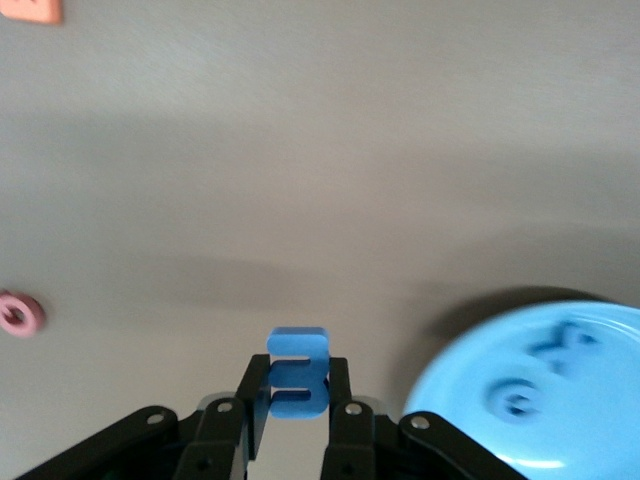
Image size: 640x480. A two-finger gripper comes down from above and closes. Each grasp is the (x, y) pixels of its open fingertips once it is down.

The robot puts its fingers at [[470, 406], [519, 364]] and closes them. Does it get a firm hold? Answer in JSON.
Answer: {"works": false, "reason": "slips"}

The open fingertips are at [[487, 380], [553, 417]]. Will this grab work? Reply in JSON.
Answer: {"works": false, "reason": "slips"}

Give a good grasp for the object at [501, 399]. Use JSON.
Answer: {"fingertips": [[475, 412], [555, 385]]}

